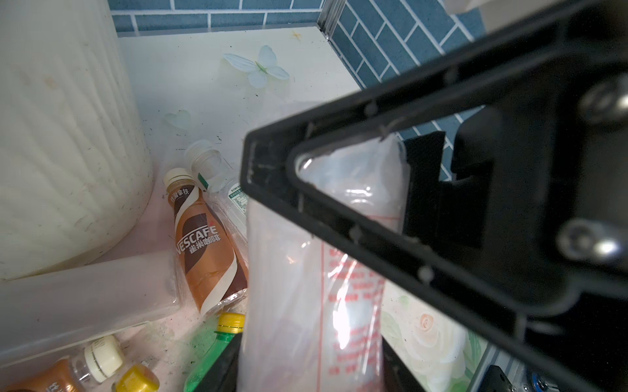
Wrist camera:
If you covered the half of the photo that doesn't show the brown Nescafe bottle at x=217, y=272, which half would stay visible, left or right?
left
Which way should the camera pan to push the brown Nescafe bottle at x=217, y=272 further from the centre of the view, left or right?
right
